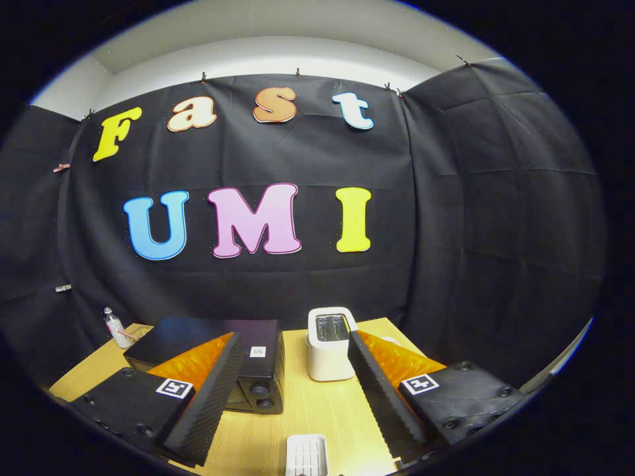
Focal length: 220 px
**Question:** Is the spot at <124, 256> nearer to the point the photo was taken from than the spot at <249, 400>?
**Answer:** No

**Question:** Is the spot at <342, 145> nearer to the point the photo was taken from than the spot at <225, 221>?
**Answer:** No

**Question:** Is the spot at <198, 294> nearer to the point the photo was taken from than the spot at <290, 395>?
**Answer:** No

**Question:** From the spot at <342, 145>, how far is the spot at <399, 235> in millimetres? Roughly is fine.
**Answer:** 542 mm

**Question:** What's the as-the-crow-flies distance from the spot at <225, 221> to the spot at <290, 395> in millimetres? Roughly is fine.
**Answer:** 707 mm

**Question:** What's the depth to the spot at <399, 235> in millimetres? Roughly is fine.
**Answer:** 983 mm

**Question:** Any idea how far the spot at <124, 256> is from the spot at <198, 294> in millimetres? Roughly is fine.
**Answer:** 395 mm

